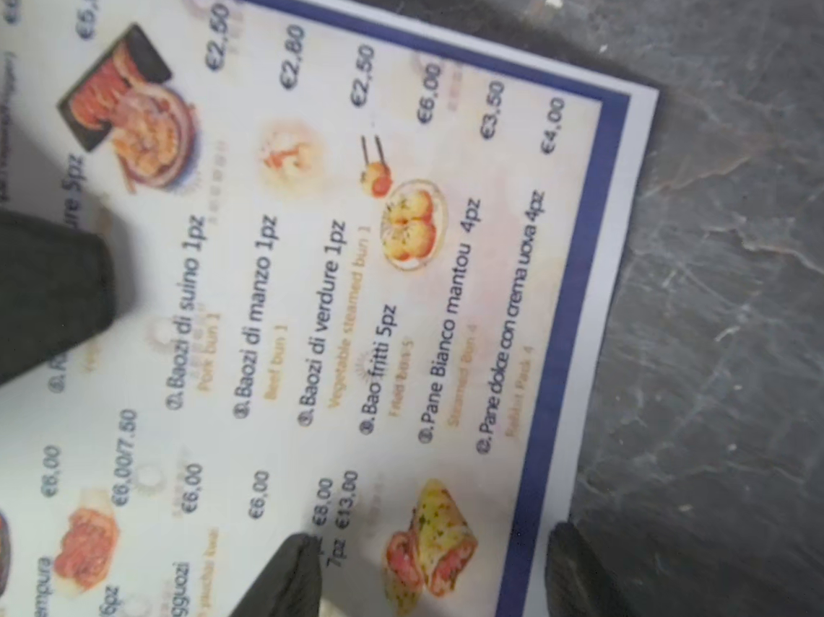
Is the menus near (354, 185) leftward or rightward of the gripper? From what I can see, left.
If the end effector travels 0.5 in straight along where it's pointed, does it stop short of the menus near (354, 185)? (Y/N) Y
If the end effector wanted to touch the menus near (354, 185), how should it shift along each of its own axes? It's 0.6 in left, 2.5 in up and 1.2 in forward in the gripper's frame.
